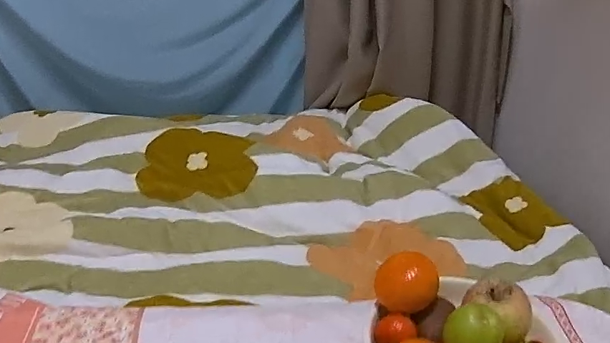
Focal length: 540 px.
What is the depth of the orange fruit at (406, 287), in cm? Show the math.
Actual span ≈ 5.7 cm
Edge pixels: (406, 251), (406, 313)
Span in the image = 313 − 251 = 62 px
Distance = focal length × actual span ÷ span in the image = 540 × 5.7 ÷ 62 = 49.6 cm
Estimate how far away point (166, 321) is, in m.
0.533
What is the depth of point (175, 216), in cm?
102.5
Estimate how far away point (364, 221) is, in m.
1.003
